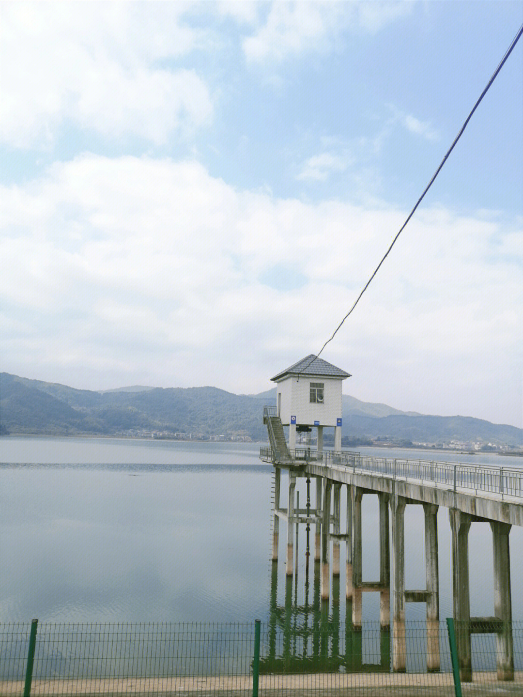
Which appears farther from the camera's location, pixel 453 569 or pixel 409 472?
pixel 409 472

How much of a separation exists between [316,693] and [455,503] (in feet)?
19.6

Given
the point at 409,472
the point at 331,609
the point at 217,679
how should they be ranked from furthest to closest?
the point at 331,609 > the point at 409,472 > the point at 217,679

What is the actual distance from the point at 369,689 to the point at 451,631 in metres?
3.27

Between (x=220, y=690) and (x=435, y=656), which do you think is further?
(x=435, y=656)

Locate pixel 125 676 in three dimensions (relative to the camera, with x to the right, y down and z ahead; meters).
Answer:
(-4.40, 10.61, 18.02)

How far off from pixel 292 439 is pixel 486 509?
63.2 ft

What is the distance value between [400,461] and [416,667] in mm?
7129

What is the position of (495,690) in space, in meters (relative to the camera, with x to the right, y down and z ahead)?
(5.43, 7.92, 12.90)

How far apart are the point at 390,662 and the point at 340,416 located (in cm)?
1465

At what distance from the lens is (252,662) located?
20.8 meters

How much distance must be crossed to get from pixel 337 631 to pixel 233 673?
7.51 m

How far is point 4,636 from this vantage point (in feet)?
75.6

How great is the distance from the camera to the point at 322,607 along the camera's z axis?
28438 mm

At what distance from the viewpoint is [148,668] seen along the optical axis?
750 inches

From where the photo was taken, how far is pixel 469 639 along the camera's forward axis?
14.8 metres

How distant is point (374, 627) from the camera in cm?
2548

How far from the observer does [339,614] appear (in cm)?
2788

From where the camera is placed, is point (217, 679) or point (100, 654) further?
point (100, 654)

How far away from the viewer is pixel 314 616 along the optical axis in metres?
27.7

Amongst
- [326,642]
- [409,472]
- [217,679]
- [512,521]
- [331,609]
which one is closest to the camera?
[512,521]

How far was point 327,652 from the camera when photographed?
22.8 meters

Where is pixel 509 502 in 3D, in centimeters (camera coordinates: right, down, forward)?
(577, 359, 1298)
